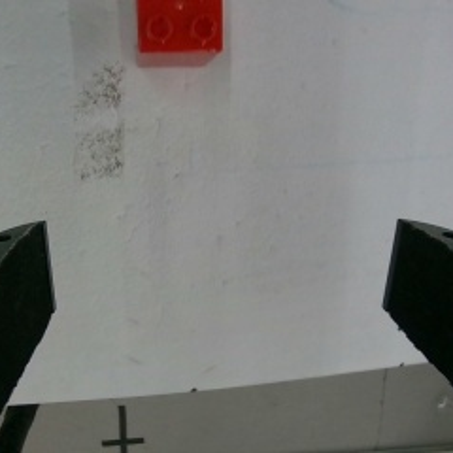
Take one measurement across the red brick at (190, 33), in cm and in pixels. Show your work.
Physical size: about 3.1 cm
Edge pixels: (138, 33), (221, 33)
Apparent size = 221 - 138 = 83 px
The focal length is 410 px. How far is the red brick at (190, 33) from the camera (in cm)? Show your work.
Depth = focal length * physical size / apparent size = 410 * 3.1 / 83 = 15.3 cm
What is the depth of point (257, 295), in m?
0.223
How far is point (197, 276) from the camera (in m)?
0.216
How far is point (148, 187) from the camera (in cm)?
20.2
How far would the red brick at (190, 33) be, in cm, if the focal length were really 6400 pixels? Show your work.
Depth = focal length * physical size / apparent size = 6400 * 3.1 / 83 = 239.0 cm
